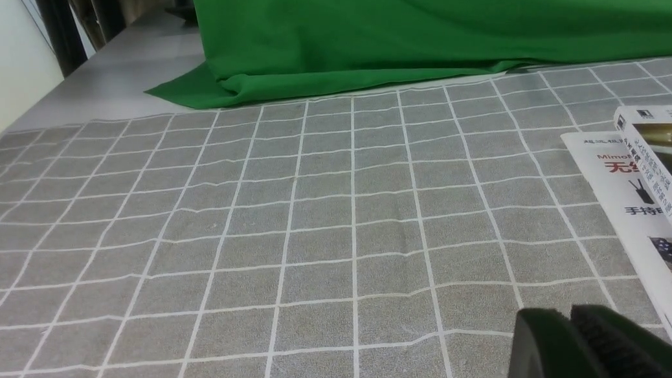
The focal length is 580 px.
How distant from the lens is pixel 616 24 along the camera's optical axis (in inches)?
24.68

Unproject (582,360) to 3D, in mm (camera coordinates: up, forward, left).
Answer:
(-28, 94, -40)

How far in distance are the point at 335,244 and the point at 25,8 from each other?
3.928 feet

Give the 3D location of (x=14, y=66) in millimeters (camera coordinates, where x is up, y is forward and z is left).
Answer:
(262, 1272, 687)

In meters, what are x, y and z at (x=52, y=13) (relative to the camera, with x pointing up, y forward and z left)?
(0.269, 0.910, 0.433)

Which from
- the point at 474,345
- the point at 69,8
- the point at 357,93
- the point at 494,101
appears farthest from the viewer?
the point at 69,8

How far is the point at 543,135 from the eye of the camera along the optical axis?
1.674 feet

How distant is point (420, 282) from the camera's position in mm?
372

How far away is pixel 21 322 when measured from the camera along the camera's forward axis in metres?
0.401

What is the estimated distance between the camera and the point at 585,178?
1.451 feet

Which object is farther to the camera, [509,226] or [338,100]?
[338,100]

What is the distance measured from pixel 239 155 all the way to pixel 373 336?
10.92 inches

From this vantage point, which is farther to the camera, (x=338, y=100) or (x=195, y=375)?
(x=338, y=100)

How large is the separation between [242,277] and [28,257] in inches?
7.45

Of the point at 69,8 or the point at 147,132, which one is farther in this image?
the point at 69,8

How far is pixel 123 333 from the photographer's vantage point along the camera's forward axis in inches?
14.80

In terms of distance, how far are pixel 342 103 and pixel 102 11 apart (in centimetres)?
62.9

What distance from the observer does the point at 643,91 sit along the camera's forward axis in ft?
1.833

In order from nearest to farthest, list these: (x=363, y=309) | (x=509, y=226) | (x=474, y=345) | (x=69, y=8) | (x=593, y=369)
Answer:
(x=593, y=369), (x=474, y=345), (x=363, y=309), (x=509, y=226), (x=69, y=8)

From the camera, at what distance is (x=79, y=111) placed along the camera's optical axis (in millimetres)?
718

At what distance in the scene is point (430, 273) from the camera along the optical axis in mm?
378

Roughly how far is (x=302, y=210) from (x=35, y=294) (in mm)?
203

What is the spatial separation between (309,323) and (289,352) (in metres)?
0.024
